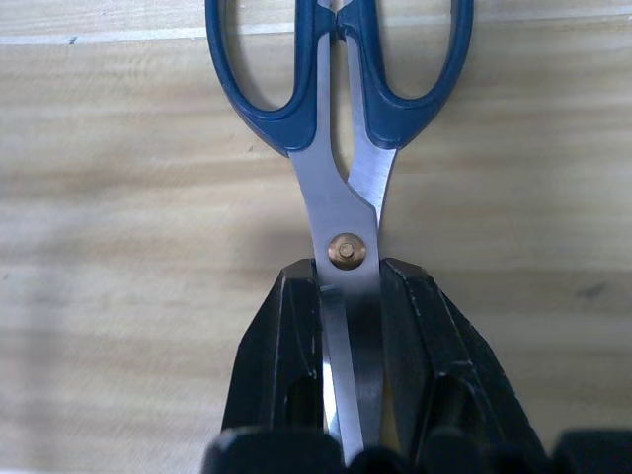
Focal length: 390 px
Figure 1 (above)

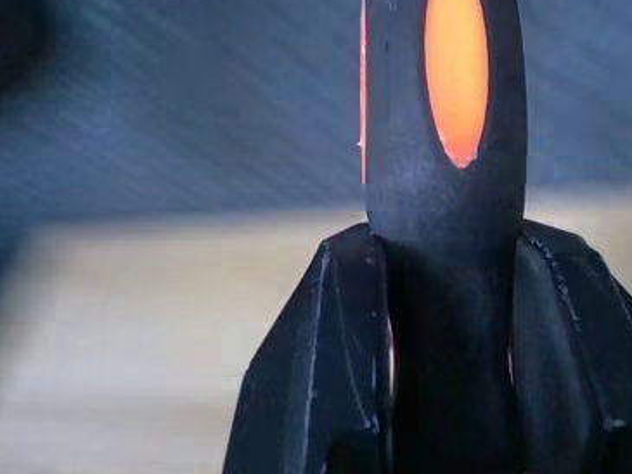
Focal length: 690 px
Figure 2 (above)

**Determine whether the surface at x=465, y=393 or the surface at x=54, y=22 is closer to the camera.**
The surface at x=465, y=393

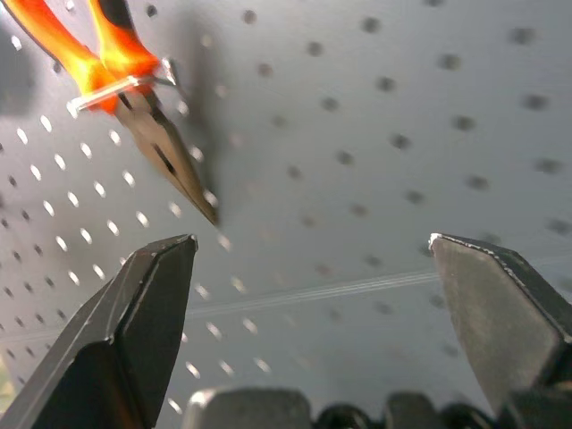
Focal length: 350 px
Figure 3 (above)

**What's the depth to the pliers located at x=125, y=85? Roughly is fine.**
148 mm

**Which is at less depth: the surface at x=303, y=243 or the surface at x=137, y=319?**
The surface at x=137, y=319

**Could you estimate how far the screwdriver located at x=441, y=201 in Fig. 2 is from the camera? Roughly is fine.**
89 mm

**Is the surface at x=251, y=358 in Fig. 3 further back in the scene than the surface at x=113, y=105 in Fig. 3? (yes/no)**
Yes

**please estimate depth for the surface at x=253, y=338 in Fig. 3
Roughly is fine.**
197 mm

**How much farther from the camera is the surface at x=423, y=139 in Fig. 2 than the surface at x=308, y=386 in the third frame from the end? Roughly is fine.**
24 mm

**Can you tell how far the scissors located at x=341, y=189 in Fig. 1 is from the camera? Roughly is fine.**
105 mm

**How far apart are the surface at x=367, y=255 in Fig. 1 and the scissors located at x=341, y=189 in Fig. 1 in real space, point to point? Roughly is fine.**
19 mm

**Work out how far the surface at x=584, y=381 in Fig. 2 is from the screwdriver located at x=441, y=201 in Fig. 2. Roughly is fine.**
31 mm

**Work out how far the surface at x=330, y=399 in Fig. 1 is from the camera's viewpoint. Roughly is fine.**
102 mm

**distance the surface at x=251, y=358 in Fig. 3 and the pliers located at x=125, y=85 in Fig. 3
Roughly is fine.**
155 mm

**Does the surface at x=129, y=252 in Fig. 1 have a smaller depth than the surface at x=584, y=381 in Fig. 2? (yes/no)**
No

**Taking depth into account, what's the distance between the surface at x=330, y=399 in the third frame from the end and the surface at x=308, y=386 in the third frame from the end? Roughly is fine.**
40 mm

